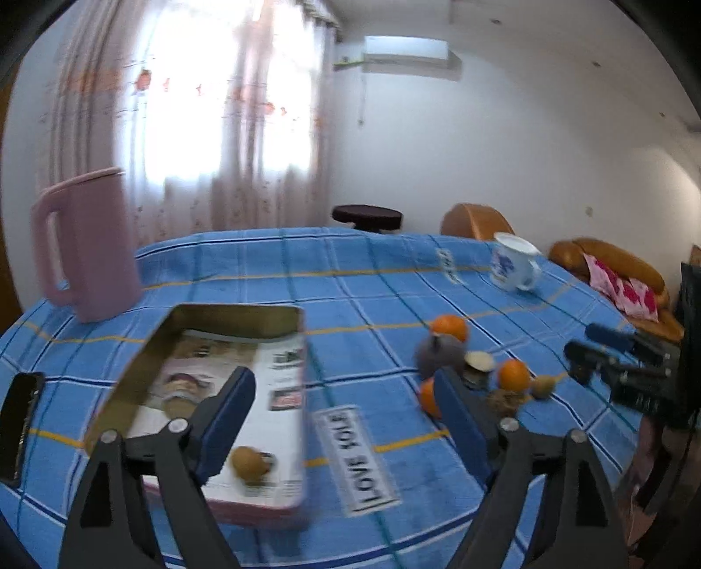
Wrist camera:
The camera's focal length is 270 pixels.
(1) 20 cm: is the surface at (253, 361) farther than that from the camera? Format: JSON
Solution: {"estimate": true}
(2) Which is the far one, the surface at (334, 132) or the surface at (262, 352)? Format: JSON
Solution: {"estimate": "surface at (334, 132)"}
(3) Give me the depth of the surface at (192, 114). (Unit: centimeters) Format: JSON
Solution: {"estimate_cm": 88.1}
